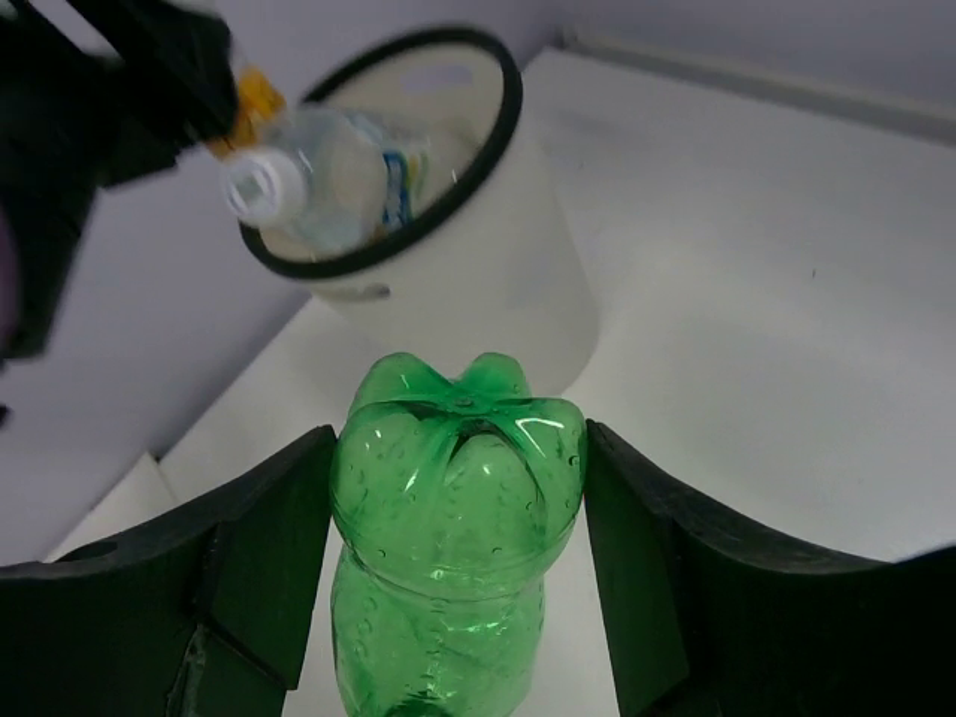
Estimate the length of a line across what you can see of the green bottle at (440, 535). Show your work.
Actual size ~ 4.8 cm
Opposite edges: (342, 535), (568, 535)
Size in the image = 568 - 342 = 226 px
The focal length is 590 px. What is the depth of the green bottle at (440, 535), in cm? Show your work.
Depth = focal length * actual size / size in the image = 590 * 4.8 / 226 = 12.5 cm
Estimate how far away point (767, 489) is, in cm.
40.0
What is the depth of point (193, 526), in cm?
8.4
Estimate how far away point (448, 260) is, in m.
0.313
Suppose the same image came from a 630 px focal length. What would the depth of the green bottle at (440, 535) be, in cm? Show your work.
Depth = focal length * actual size / size in the image = 630 * 4.8 / 226 = 13.4 cm
